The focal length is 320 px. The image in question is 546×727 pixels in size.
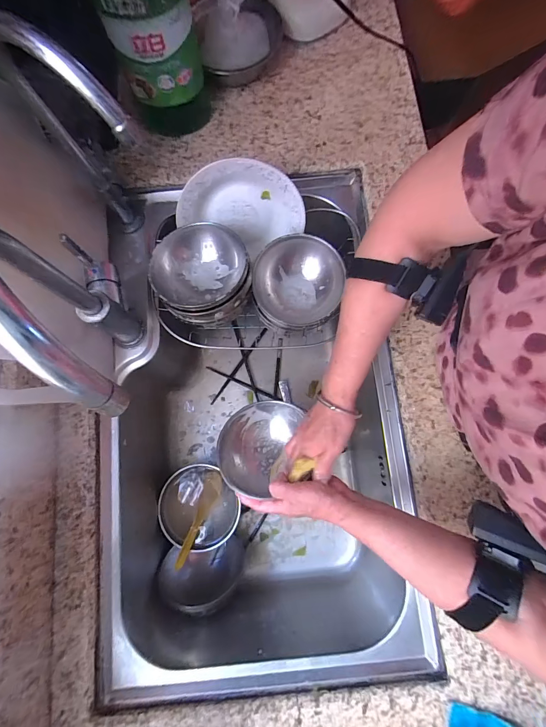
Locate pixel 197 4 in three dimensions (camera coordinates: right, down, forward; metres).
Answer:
(-0.121, -0.575, 0.519)

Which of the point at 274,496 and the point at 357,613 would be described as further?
the point at 357,613

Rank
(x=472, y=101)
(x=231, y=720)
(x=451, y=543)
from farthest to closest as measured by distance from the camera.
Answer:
(x=472, y=101)
(x=231, y=720)
(x=451, y=543)

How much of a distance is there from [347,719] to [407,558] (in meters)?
0.240

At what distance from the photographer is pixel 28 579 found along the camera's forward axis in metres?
0.372

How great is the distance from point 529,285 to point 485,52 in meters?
1.035

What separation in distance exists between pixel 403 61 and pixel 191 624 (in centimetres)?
98.2

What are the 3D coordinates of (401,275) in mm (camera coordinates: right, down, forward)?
(129, -87, 323)

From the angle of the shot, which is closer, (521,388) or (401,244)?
(521,388)

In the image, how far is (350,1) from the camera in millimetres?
575

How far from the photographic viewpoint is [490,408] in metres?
0.265

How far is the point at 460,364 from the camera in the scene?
0.970 feet

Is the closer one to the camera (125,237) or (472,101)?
(125,237)

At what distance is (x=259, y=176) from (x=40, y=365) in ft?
1.339

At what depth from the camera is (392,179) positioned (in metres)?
0.514

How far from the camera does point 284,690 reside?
40.0cm

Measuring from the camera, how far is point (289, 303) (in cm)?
53.9

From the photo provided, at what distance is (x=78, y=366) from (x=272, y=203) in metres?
0.419

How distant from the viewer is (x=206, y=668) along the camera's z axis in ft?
1.364

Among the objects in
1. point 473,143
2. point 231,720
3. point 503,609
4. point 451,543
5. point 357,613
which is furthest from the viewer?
point 357,613

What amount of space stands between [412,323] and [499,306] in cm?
22.7

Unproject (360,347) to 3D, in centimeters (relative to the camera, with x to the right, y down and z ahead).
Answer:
(9.6, -1.7, 35.7)

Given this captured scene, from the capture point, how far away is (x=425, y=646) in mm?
425
